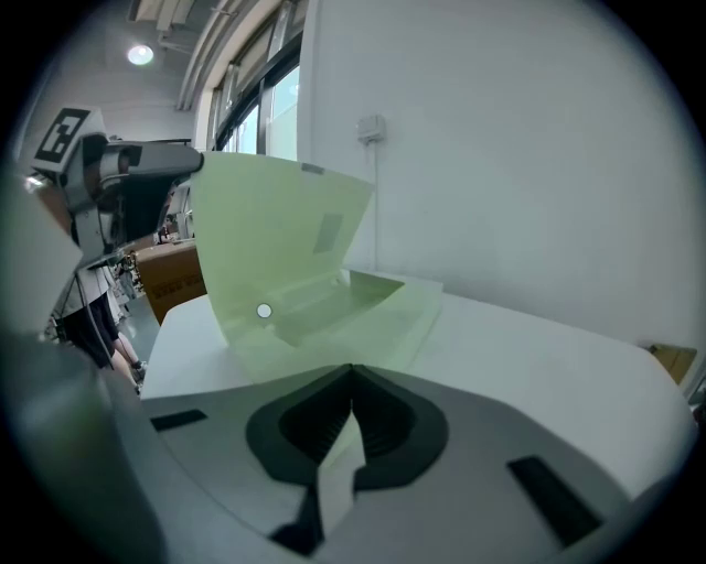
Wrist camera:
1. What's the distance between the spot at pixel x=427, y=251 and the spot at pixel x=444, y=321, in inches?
10 inches.
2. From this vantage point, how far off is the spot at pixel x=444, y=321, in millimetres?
287 millimetres.
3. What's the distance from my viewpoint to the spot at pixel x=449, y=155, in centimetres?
35 centimetres.
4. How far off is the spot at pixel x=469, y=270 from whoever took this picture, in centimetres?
41 centimetres.
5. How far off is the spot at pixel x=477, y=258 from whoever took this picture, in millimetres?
390 millimetres.
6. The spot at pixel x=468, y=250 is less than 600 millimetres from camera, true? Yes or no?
Yes.
